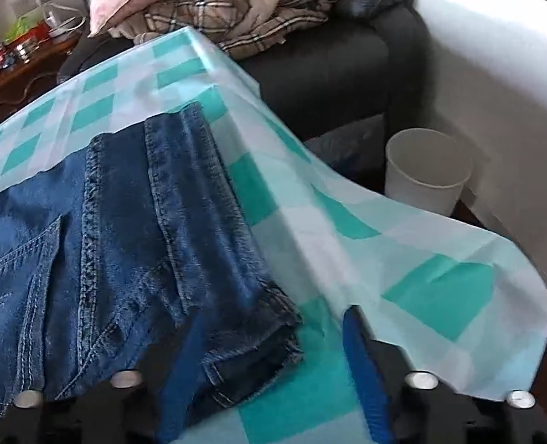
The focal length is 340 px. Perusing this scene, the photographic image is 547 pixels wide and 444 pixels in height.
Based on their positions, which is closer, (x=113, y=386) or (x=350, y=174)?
(x=113, y=386)

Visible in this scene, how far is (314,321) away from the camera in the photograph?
150 mm

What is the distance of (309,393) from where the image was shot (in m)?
0.131

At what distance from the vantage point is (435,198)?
0.774 meters

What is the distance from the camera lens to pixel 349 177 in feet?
3.019

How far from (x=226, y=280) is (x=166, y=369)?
0.226 ft

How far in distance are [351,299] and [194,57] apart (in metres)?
0.349

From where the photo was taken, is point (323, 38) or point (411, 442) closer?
point (411, 442)

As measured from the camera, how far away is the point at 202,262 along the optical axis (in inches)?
6.09

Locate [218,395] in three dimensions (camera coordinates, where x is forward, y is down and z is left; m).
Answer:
(0.131, 0.074, 0.023)

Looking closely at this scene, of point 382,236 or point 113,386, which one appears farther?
point 382,236

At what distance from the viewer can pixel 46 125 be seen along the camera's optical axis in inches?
14.21

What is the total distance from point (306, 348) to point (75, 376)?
11.3 cm

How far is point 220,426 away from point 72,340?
0.280ft

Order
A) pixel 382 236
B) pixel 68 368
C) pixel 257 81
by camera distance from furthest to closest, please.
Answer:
pixel 257 81, pixel 382 236, pixel 68 368

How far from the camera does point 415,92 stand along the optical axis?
801 mm

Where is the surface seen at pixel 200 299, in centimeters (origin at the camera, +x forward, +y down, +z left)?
(14.3, 3.3, 3.2)

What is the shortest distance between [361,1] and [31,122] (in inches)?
28.77

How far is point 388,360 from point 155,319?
0.336ft

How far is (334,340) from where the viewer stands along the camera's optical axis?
0.470 ft

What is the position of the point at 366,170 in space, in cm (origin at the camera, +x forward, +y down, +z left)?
(92.3, -14.4, -25.8)

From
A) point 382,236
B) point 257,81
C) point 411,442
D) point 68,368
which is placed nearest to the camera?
point 411,442

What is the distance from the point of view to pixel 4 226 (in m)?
0.210
